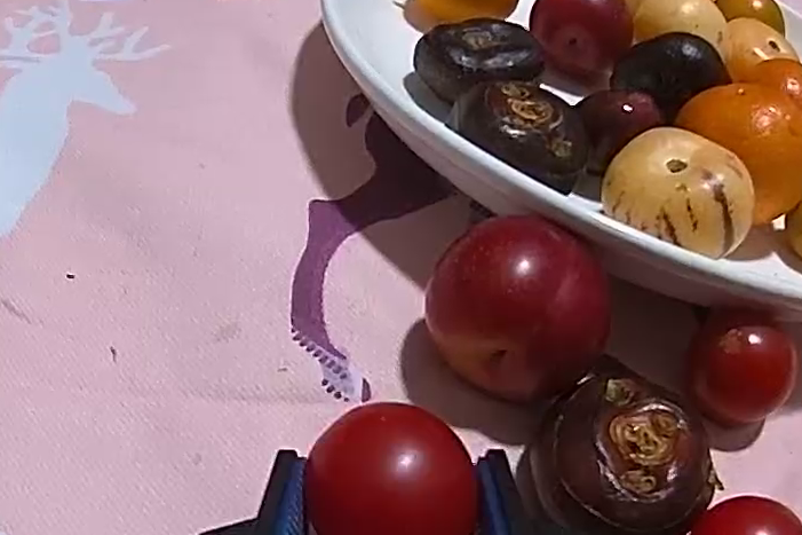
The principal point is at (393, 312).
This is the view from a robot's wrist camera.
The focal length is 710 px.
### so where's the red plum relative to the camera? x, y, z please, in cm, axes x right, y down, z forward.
(2.6, 0.1, 14.1)

